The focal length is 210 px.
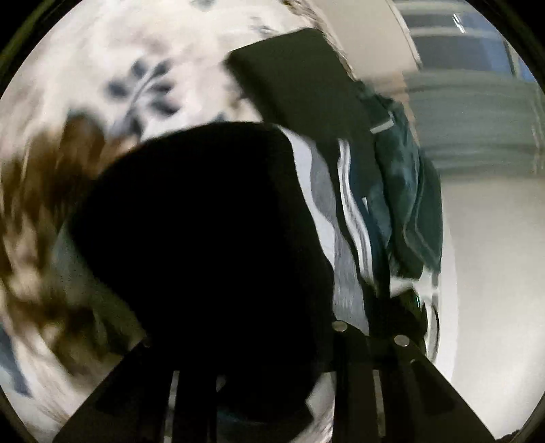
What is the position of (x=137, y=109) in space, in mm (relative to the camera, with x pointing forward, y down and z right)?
(102, -81, -92)

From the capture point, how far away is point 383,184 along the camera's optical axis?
24.31 inches

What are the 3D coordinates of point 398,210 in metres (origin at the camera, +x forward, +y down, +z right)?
(0.642, -0.068, 0.440)

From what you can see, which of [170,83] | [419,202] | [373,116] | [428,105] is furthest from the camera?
[428,105]

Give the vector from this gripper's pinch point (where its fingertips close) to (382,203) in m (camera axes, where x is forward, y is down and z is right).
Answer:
(0.500, -0.125, 0.368)

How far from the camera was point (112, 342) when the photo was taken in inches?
3.30

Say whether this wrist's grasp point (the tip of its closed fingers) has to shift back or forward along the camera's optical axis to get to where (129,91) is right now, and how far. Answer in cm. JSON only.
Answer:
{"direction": "back", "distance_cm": 3.7}

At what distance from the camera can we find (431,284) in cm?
81.6

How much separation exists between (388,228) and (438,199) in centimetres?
43.6

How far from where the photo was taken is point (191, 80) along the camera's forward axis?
0.446 ft

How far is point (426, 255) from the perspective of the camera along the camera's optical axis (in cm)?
68.1

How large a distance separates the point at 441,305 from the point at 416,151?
2.382 feet

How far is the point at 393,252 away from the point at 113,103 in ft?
3.018

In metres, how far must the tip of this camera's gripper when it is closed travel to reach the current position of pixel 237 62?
0.216

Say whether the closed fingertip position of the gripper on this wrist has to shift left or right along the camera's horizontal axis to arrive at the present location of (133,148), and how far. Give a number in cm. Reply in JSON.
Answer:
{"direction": "left", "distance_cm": 8.9}

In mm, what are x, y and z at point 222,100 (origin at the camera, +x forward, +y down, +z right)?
(167, -123, -47)

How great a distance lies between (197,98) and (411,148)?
78.5 cm

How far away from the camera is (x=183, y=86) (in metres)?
0.130

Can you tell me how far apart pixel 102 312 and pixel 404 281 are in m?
1.115

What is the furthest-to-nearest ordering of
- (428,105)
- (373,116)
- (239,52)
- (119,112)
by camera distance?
(428,105)
(373,116)
(239,52)
(119,112)

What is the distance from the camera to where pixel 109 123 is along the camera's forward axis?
8.7 centimetres

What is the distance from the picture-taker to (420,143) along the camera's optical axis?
1137 mm

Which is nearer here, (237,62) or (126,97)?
(126,97)

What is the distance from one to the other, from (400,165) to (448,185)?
1117 millimetres

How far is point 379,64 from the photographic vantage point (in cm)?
89.0

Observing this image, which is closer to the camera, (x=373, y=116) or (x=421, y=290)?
(x=373, y=116)

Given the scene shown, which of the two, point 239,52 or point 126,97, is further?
point 239,52
